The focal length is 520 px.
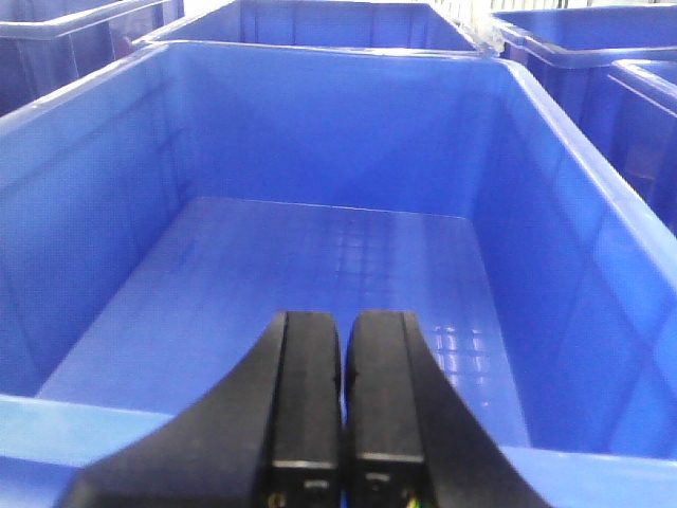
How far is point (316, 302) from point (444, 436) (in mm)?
335

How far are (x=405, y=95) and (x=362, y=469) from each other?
1.425ft

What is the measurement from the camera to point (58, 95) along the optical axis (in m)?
0.326

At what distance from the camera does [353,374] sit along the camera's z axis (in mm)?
93

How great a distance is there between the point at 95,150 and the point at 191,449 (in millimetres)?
331

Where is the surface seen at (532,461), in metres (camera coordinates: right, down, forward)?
(0.054, 0.061, 0.139)

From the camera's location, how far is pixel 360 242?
479 mm

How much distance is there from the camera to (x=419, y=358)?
0.097 meters

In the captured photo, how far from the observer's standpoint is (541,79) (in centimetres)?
57.8

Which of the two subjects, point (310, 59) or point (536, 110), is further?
point (310, 59)

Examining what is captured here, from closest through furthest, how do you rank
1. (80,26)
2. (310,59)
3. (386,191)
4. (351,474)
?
1. (351,474)
2. (310,59)
3. (386,191)
4. (80,26)

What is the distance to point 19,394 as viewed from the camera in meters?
0.315

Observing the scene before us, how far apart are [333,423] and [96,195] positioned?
1.076 ft

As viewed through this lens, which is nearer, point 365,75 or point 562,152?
point 562,152

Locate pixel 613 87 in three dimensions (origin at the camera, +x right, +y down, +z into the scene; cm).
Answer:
(27.1, -13.6, 50.0)

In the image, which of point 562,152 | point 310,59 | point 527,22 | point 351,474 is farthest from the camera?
point 527,22

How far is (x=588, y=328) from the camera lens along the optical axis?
0.806 ft

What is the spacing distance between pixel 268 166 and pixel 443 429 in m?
0.458

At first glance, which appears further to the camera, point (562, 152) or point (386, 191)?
point (386, 191)

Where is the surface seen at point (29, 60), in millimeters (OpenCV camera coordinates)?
(-322, -183, 568)

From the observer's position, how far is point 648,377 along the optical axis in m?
0.195

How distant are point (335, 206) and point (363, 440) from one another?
0.459 metres

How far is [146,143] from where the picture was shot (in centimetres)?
43.1
